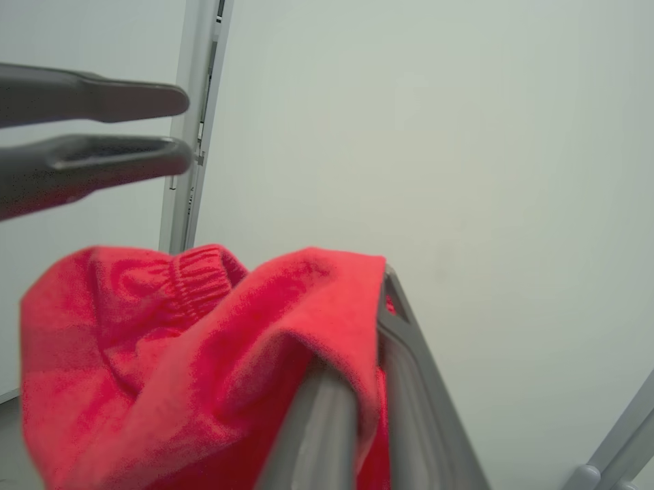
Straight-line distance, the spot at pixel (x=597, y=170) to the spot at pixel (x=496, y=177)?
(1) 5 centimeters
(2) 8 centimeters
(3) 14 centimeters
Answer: 3
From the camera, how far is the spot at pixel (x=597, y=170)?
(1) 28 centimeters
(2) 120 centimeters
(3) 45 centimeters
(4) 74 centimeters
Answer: 3
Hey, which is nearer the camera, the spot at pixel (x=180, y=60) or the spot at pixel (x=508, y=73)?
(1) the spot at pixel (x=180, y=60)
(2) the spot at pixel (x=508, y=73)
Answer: 2
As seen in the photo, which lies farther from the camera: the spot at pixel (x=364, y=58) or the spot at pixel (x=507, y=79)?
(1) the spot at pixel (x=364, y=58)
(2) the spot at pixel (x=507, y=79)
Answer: 1
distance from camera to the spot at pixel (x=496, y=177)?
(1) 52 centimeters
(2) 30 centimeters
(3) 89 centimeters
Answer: 1
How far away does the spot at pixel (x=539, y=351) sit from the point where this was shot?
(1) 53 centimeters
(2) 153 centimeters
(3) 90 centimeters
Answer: 1
